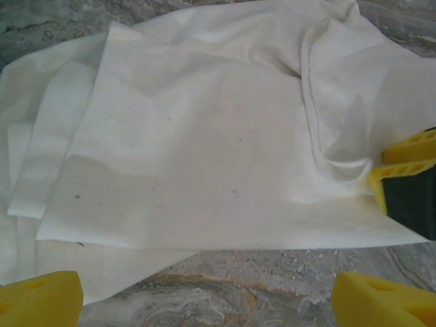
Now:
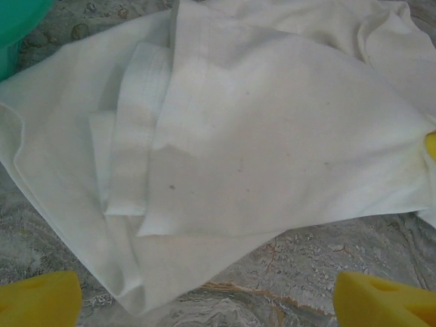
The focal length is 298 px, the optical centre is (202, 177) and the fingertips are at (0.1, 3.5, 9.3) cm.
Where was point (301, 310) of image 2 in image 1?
[271, 293]
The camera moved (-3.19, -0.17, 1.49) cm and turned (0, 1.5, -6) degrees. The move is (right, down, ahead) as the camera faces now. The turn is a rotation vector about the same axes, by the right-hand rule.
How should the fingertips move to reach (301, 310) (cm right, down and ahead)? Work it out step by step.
Same point in image 1: (271, 293)
Lens distortion: small
Without the rotation = (271, 293) rotated by (0, -1.5, 6) degrees = (250, 299)
Shift in x = 250 - 301 = -51 px
Pixels from centre = 250 - 202 = 48 px
Depth = (focal length · move right - pixels from centre · move ahead) / shift = (298 · (-3.19) - 48 · 1.49) / (-51) = (-950.62 - 71.52) / (-51) = -1022.14 / (-51) = 20.0 cm
Right of the camera = (x - centre x) · depth / focal length = (301 - 202) · 20.0 / 298 = 6.6 cm
Down from the camera = (y - centre y) · depth / focal length = (310 - 177) · 20.0 / 298 = 8.9 cm
From the fingertips = (right, down, depth) - fingertips = (6.6, 8.9, 20.0) - (0.1, 3.5, 9.3) = (6.5, 5.4, 10.7) cm
Between the fingers? no
